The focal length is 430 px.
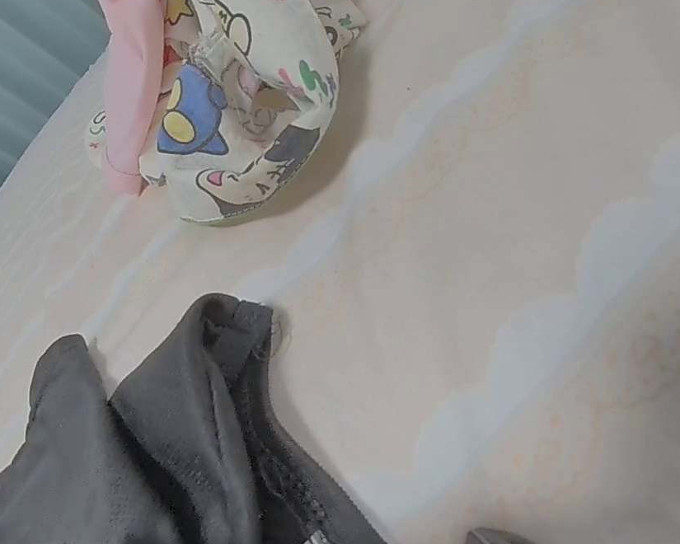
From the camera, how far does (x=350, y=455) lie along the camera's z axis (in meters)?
0.10

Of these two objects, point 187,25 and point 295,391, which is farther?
point 187,25

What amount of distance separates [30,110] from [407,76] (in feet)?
5.05

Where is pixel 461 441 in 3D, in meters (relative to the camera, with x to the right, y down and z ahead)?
(0.027, 0.035, 0.086)

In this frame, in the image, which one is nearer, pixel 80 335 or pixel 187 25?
pixel 80 335

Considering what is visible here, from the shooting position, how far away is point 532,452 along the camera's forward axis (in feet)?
0.26

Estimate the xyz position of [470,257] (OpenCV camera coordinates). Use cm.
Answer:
(3.2, -0.4, 10.7)

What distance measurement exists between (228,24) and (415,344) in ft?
0.38

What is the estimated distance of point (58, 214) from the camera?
0.35m

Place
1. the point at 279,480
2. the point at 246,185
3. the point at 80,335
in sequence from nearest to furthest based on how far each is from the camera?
the point at 279,480 → the point at 246,185 → the point at 80,335

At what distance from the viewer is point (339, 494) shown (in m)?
0.09

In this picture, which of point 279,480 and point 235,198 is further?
point 235,198

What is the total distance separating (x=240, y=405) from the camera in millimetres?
112

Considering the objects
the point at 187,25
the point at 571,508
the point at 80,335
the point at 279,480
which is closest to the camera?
the point at 571,508

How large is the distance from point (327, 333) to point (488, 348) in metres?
0.04

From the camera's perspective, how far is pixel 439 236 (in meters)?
0.12

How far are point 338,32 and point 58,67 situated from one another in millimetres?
1442

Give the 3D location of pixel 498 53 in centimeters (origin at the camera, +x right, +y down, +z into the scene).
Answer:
(5.5, -7.4, 13.9)

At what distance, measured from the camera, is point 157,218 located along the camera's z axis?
20.9 centimetres

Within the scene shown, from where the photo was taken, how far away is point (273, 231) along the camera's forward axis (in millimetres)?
153

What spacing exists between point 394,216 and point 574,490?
0.08 m

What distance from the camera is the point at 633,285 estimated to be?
0.08m

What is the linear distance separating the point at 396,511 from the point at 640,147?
0.10 m
